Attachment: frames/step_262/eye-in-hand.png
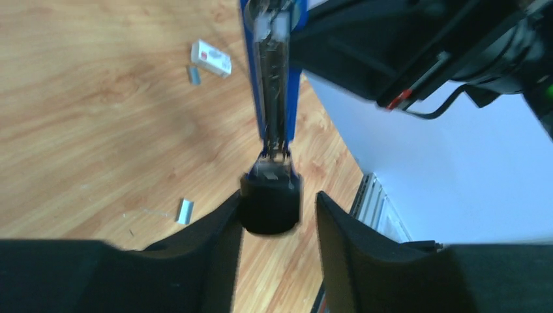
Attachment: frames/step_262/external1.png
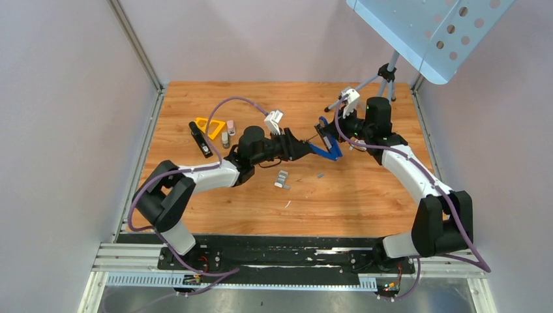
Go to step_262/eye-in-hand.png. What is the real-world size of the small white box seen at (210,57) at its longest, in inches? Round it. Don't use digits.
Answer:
Two inches
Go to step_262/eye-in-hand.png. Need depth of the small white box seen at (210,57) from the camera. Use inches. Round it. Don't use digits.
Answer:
Fifteen inches
